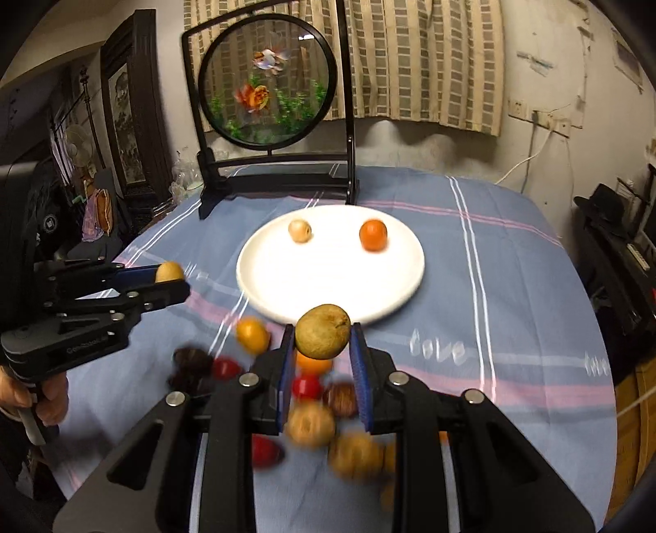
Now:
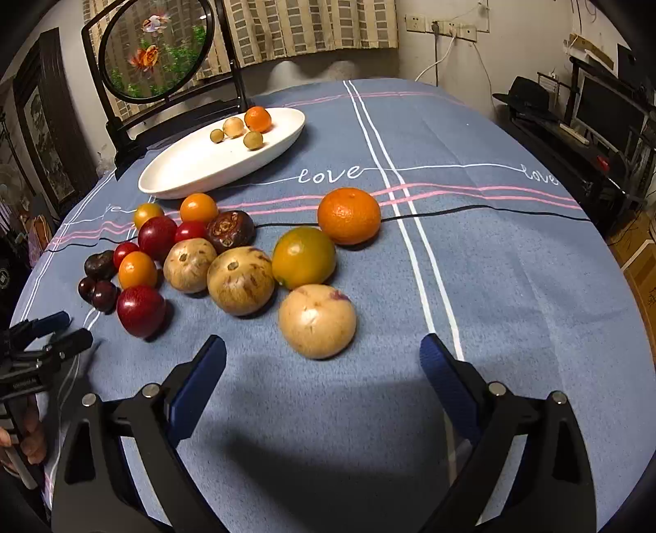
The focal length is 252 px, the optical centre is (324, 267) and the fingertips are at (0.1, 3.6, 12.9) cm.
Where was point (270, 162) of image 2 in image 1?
[387, 315]
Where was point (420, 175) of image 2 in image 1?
[508, 373]
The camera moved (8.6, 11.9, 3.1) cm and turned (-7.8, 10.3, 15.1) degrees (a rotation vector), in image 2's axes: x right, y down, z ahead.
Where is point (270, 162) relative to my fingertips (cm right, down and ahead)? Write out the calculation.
Same point in image 1: (387, 315)
Lens distortion: too large to triangulate
Depth: about 28.3 cm
Right of the camera: about -6.6 cm
Down from the camera: about -12.8 cm
Offset = (right, down, depth) - fingertips = (-6.6, -12.8, 28.3) - (0.1, 3.6, 12.9) = (-6.7, -16.4, 15.4) cm
Is that point where the fingertips would close? no
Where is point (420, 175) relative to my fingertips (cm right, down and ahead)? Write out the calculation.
Same point in image 1: (508, 373)
Lens distortion: too large to triangulate
Depth: about 21.5 cm
Right of the camera: about 9.0 cm
Down from the camera: about -8.7 cm
Offset = (right, down, depth) - fingertips = (9.0, -8.7, 21.5) - (0.1, 3.6, 12.9) = (8.9, -12.3, 8.6) cm
Is that point where the fingertips would close? no
